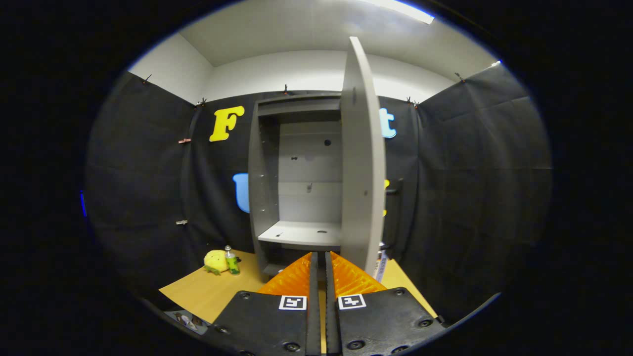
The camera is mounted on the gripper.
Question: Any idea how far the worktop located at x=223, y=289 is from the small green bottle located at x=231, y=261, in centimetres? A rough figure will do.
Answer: About 18 centimetres.

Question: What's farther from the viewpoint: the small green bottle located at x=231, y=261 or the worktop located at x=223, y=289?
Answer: The small green bottle.

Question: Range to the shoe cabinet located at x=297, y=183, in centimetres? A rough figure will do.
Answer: About 85 centimetres.

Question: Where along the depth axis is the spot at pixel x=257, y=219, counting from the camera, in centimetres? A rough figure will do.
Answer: About 58 centimetres.

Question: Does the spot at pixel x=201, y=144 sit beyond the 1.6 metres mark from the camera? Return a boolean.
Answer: False

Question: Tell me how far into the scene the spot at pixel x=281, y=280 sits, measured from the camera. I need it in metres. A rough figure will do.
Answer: About 0.09 metres.

